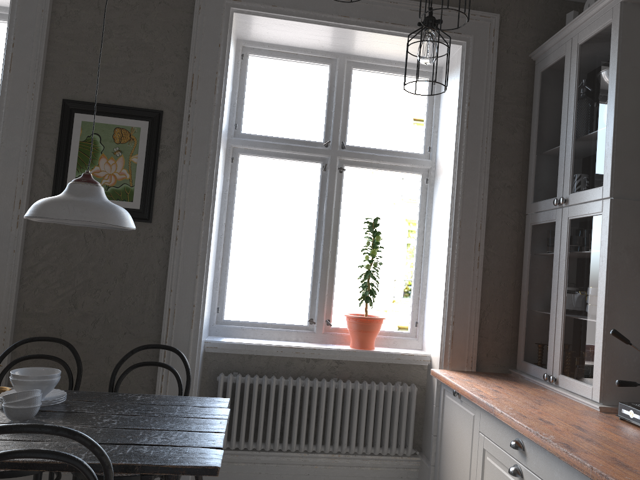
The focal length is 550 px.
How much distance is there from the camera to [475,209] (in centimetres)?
324

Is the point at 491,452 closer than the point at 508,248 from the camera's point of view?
Yes

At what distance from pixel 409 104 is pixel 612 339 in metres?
5.44

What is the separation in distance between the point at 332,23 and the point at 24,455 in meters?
2.64

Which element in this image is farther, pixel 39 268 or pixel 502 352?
pixel 502 352

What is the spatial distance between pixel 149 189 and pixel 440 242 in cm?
171

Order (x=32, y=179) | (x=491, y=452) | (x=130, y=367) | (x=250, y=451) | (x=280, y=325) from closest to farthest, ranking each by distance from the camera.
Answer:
(x=491, y=452) → (x=130, y=367) → (x=32, y=179) → (x=250, y=451) → (x=280, y=325)

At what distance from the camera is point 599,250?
252 centimetres

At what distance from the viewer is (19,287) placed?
2.89m

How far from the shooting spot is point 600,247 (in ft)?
8.21

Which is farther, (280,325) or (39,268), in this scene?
(280,325)

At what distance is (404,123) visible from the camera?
7344mm

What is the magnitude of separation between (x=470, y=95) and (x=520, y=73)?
0.36 m

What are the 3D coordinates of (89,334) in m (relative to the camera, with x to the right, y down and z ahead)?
(-1.35, 0.50, 2.93)

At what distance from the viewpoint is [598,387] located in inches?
95.1

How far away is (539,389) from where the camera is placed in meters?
2.77

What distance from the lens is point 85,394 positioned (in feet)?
8.02

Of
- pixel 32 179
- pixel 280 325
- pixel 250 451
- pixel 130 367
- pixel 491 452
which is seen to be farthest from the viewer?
pixel 280 325

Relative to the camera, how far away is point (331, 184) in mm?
3527

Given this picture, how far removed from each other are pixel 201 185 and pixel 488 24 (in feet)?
6.35

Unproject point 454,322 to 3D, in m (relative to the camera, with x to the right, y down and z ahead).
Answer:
(0.63, 0.47, 3.18)

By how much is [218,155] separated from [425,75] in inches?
59.6

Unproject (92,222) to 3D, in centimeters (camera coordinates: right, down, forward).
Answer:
(-87, -6, 192)
